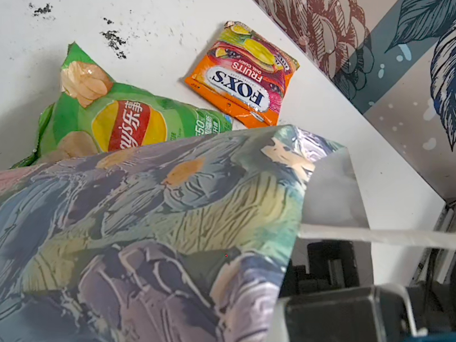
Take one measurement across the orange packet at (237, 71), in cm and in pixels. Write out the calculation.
Real size: about 12.6 cm
Opposite edges: (207, 50), (282, 102)
Apparent size = sqrt((282 - 207)^2 + (102 - 50)^2) = 91 px
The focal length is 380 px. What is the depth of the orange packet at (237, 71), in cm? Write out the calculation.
Depth = focal length * real size / apparent size = 380 * 12.6 / 91 = 52.6 cm
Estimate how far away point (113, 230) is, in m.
0.14
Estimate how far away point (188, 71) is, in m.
0.53
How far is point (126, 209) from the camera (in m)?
0.15
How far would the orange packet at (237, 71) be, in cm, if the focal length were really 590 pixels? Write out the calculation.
Depth = focal length * real size / apparent size = 590 * 12.6 / 91 = 81.7 cm
